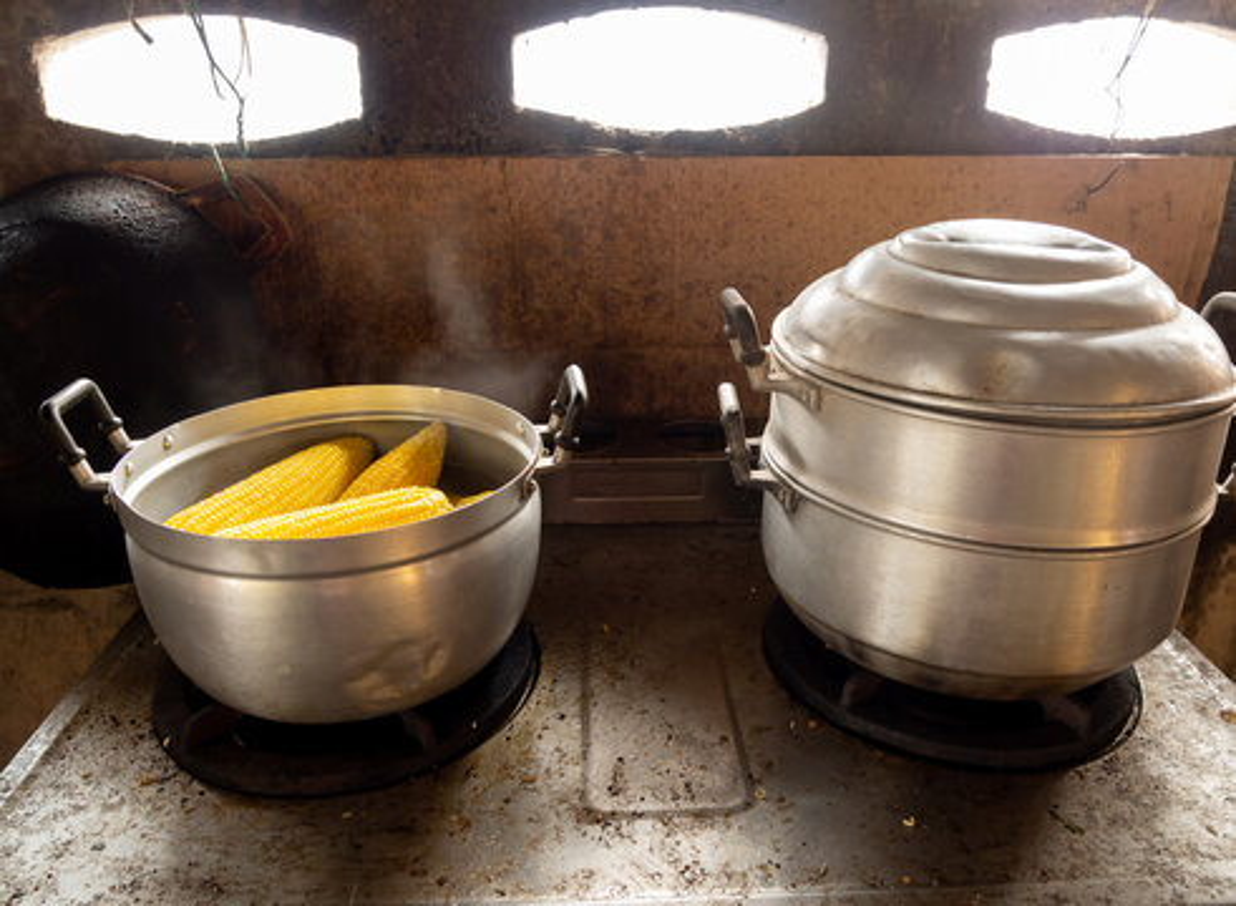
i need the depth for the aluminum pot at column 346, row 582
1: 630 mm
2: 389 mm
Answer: 1
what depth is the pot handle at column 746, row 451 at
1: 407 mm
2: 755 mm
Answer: 2
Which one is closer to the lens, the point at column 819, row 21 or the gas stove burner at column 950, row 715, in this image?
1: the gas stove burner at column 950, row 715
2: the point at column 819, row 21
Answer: 1
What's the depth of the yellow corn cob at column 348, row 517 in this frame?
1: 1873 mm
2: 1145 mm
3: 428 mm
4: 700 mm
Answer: 4
